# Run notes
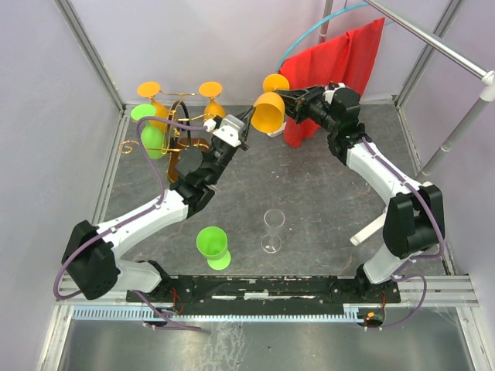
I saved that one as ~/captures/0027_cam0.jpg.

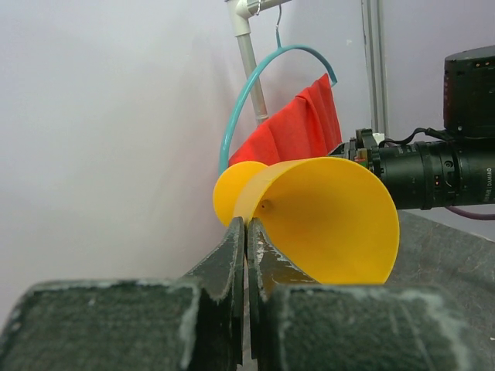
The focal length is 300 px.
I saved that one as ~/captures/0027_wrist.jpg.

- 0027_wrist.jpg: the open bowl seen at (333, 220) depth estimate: 7 inches
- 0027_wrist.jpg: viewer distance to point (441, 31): 24 inches
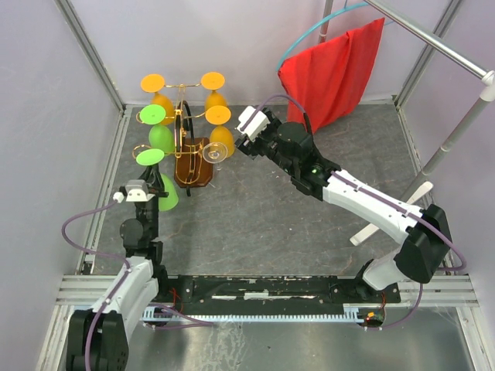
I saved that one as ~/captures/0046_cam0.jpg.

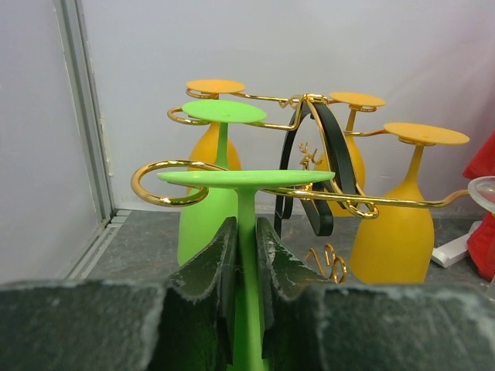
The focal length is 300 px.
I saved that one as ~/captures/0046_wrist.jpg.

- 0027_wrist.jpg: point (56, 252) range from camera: 19 inches
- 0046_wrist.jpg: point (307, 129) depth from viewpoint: 23 inches
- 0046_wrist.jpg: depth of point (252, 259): 5 inches
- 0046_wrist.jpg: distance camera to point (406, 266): 12 inches
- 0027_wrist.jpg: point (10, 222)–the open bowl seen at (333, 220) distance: 19 inches
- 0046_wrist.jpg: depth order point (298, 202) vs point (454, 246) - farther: point (298, 202)
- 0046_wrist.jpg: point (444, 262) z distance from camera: 20 inches
